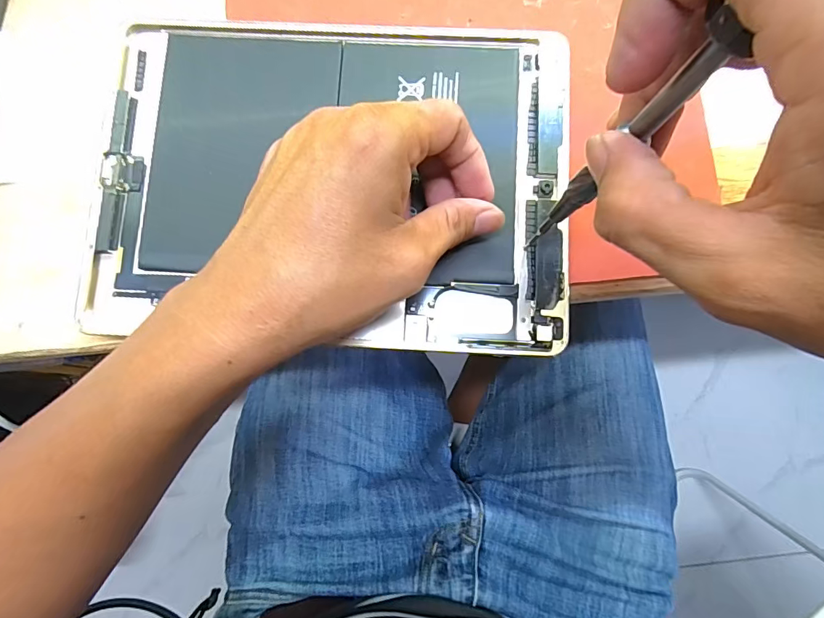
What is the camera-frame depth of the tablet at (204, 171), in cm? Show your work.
Edges: (97, 168), (568, 181)
Physical size across the view: about 23.9 cm
Size in pixels = sqrt((568 - 97)^2 + (181 - 168)^2) = 471 px
Focal length: about 440 px
Depth = focal length * physical size / size in pixels = 440 * 23.9 / 471 = 22.3 cm
